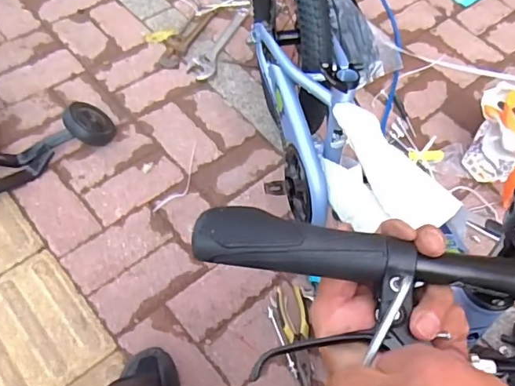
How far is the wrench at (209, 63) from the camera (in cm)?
127.5
